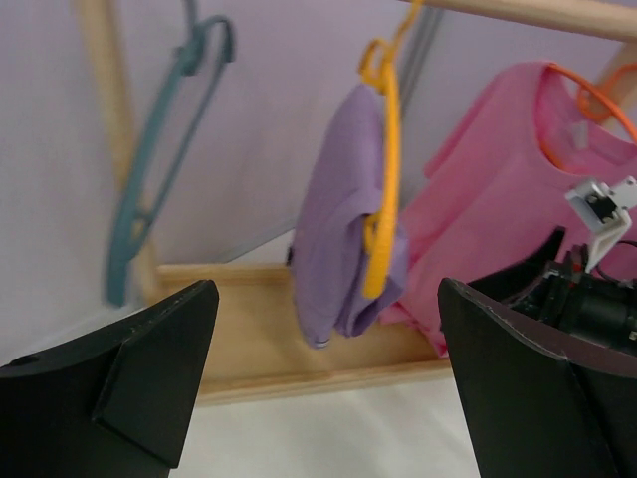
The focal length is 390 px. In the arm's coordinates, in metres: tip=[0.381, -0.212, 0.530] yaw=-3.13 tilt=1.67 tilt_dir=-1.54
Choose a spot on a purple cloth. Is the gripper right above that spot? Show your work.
Purple cloth: at (330, 259)
Going straight down, the gripper lands: below the image
Offset right in the image ≈ 0.036 m
Offset up in the image ≈ 0.187 m
Image right, in the arm's axes = (cos(yaw), sin(yaw)) = (cos(-3.13), sin(-3.13)) = (-1.000, -0.012)
Image up, in the arm's axes = (-sin(yaw), cos(yaw)) = (0.012, -1.000)
Move = offset right * image right + offset up * image up = 0.036 * (-1.000, -0.012) + 0.187 * (0.012, -1.000) = (-0.034, -0.187) m
New position = tip + move = (0.381, -0.212) + (-0.034, -0.187) = (0.347, -0.399) m
Length of the move = sqrt((-0.034)^2 + (-0.187)^2) = 0.190 m
Lined up (within 0.02 m)? 0.190 >= 0.02, so no
